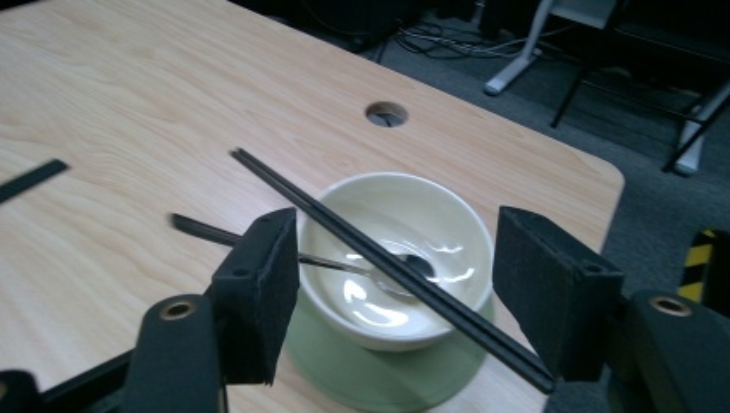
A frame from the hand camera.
Query: Under 4 m from the camera, the spot at [634, 109]? Write 1 for yes and 0 for no.
Result: 1
Query: From the camera's point of view, is the spot at [667, 26] more than 2 m away? Write 1 for yes and 0 for no.
Result: 0
Query: Figure out whether the spot at [98, 284] or the spot at [684, 308] is nearer the camera.
Result: the spot at [684, 308]
Query: How far back from the lens is the spot at [718, 238]?
Result: 1.22 m
